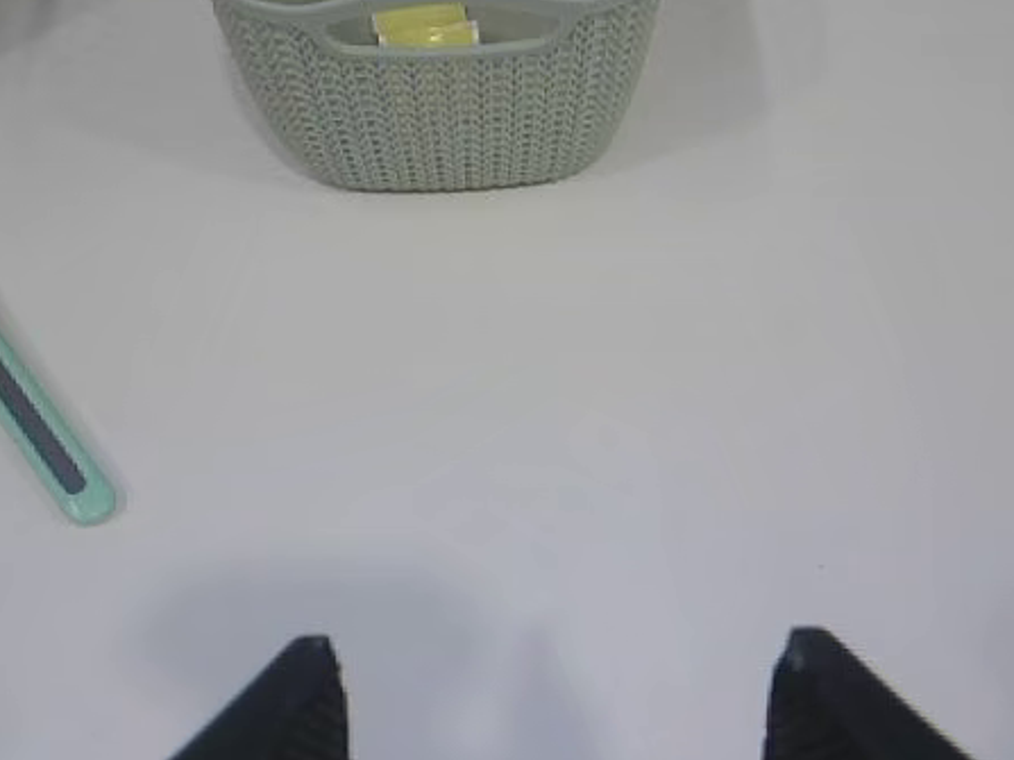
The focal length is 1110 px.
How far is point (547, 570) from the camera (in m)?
0.338
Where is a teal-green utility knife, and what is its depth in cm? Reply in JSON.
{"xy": [62, 461], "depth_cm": 34.4}
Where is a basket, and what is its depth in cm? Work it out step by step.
Pixel: (520, 110)
Edges: (237, 60), (643, 60)
Span in pixels = 643 - 237 = 406 px
Physical span: about 13.2 cm
Depth = focal length * physical span / span in pixels = 1110 * 13.2 / 406 = 36.1 cm
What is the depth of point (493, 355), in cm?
37.8
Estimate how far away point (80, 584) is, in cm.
33.2
